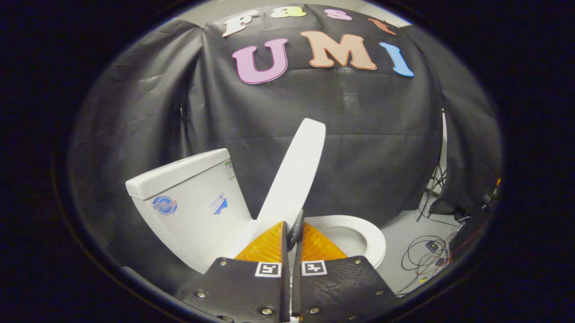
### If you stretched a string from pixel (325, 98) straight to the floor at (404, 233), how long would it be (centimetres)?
94.7 centimetres

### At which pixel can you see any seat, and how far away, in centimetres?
(369, 233), 34.4 centimetres

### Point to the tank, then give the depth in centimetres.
(188, 202), 26.2 centimetres

